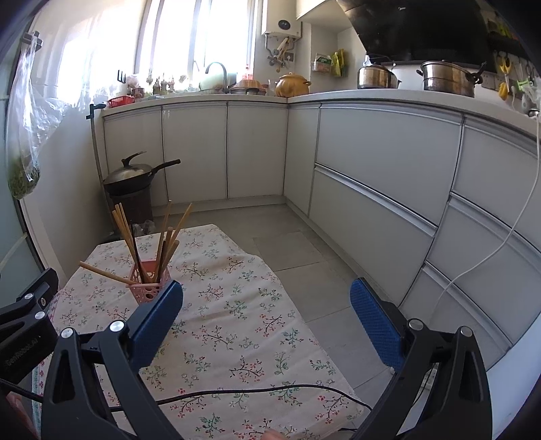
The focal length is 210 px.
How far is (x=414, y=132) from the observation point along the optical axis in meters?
0.461

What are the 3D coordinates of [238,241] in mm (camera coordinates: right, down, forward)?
(-154, 94, 1133)

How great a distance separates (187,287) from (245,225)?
0.858 m

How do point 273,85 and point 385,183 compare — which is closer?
point 385,183

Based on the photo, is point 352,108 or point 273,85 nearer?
point 352,108

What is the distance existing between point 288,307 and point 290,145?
112.8cm

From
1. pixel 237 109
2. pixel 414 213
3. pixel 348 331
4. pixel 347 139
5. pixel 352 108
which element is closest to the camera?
pixel 414 213

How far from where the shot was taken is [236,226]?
1279mm

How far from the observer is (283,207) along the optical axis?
4.978 ft

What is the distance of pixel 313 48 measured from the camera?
1.238 metres

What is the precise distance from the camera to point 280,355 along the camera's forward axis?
31.2cm

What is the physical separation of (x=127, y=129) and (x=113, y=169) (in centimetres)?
27.5

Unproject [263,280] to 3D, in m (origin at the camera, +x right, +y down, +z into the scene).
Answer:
(-0.008, 0.135, 0.486)

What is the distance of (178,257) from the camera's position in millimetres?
531

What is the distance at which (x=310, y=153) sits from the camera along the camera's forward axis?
1.090 m

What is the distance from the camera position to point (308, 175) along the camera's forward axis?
3.758 ft

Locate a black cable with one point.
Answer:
[271,389]

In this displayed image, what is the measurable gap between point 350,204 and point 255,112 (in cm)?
83.6
